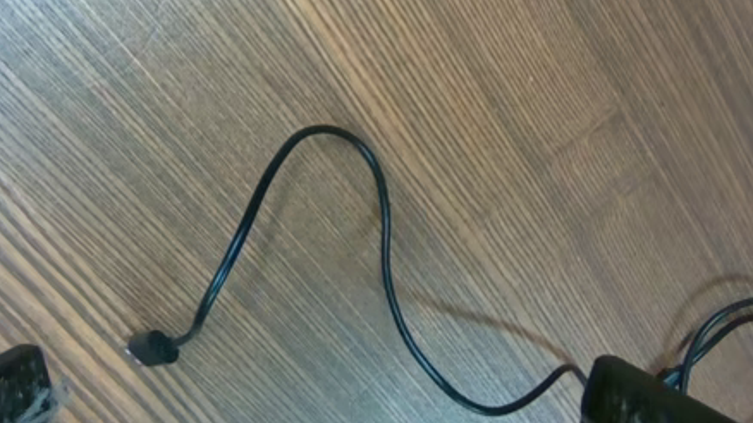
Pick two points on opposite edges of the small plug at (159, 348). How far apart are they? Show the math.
True size ≈ 2.0 cm
Opposite edges: (128, 348), (177, 348)
Size in the image = 177 − 128 = 49 px
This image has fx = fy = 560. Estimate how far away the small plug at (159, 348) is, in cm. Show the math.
Depth = focal length × true size ÷ size in the image = 560 × 2.0 ÷ 49 = 22.9 cm
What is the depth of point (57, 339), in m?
0.217
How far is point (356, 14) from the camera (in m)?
0.220
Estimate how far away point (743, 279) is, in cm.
28.7
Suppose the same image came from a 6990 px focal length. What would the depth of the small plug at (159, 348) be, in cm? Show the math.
Depth = focal length × true size ÷ size in the image = 6990 × 2.0 ÷ 49 = 285.3 cm
